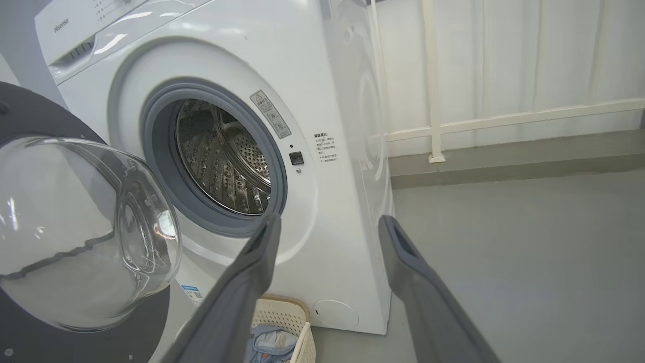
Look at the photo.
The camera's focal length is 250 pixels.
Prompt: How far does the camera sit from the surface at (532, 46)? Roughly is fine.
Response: approx. 0.82 m

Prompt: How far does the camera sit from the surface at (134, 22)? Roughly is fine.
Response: approx. 0.37 m

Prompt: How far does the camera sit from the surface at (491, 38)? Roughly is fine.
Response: approx. 0.85 m

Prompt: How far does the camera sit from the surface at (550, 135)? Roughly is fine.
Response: approx. 0.97 m

